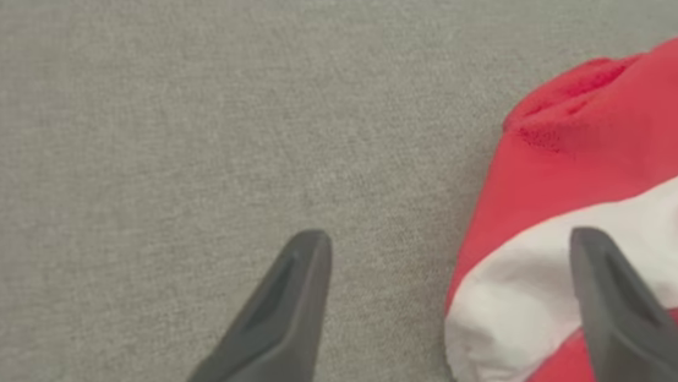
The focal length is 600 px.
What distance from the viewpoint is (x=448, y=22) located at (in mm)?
259

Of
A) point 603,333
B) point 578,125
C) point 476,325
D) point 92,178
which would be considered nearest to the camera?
point 603,333

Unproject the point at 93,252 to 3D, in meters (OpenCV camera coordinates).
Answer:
(-0.064, 0.017, 0.175)

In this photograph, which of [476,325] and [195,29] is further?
[195,29]

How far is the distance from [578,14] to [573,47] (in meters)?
0.031

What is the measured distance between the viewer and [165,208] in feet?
0.608

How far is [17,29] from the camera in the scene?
0.773 feet

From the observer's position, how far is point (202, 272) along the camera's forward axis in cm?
17.3

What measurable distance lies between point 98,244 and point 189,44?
9.0cm

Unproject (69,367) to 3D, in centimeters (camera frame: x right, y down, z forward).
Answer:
(-6.3, 4.2, 15.6)

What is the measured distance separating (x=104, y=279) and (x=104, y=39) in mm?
102

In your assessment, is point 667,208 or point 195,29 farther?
point 195,29

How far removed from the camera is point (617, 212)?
0.141 m

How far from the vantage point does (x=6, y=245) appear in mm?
176

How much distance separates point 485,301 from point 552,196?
1.35 inches

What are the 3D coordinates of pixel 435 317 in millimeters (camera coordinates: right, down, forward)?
(27, 36, 168)

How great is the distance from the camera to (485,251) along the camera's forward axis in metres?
0.137

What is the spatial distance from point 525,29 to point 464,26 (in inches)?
1.13

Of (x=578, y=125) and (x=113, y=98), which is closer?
(x=578, y=125)

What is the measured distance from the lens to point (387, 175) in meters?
0.198

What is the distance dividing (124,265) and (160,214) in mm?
18

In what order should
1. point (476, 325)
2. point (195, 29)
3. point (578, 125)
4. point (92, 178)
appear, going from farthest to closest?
1. point (195, 29)
2. point (92, 178)
3. point (578, 125)
4. point (476, 325)

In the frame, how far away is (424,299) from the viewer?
17.1 cm
